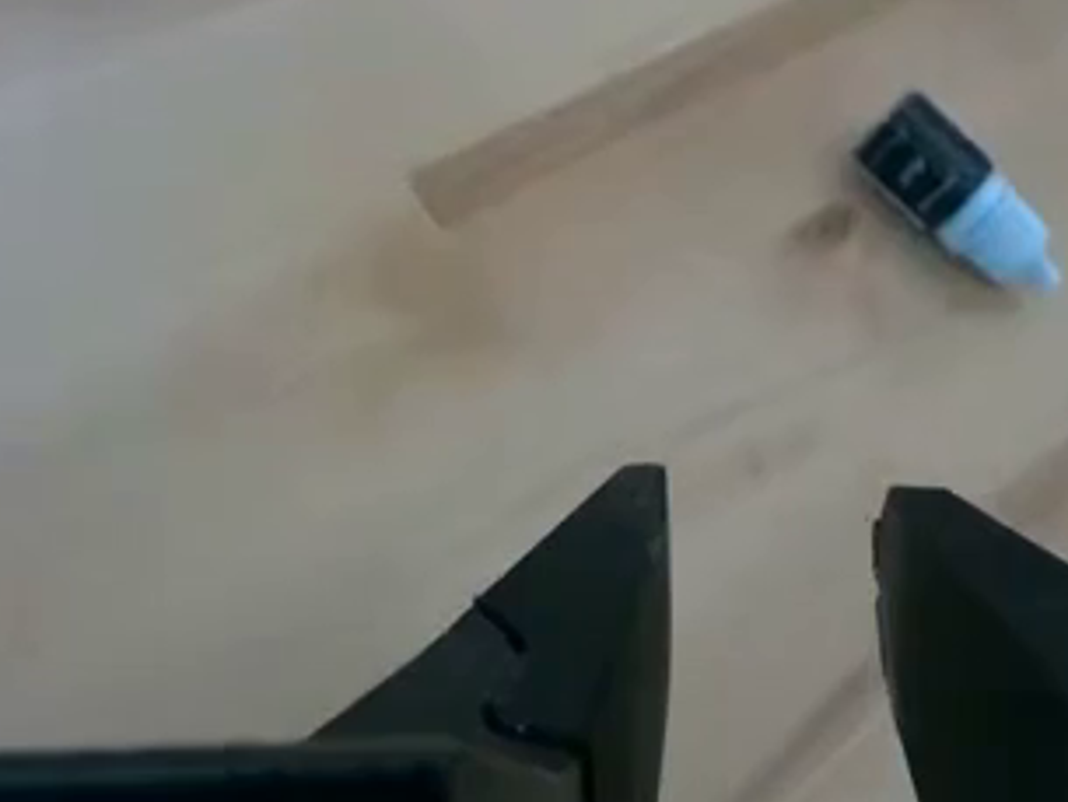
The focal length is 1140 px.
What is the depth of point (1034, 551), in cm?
8.8
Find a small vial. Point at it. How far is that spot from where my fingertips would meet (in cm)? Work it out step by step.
Where the fingertips would meet: pixel (787, 520), depth ≈ 11.0 cm
Small vial: pixel (950, 197), depth ≈ 22.4 cm
Ahead = object depth - fingertip depth = 22.4 - 11.0 = 11.4 cm
Right of the fingertips ≈ 4.3 cm
Down from the fingertips ≈ -4.4 cm
Total distance = √(ahead² + right² + down²) = √(11.4² + 4.3² + (-4.4)²) = 13.0 cm
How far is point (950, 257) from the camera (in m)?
0.235
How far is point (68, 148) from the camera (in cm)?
18.6
